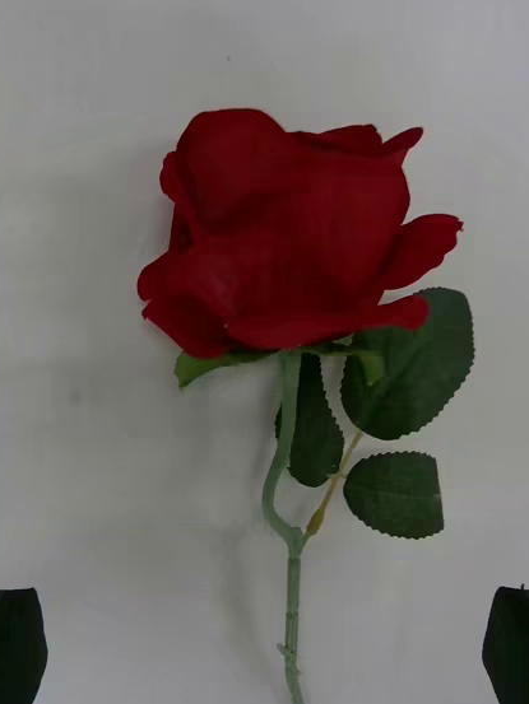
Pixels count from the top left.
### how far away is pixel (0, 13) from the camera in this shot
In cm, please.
13 centimeters

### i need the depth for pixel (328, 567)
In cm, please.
23 centimeters

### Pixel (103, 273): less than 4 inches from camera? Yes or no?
No

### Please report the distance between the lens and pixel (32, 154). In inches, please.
6 inches

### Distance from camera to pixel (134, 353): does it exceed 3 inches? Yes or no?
Yes

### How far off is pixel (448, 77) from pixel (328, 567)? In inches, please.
9 inches

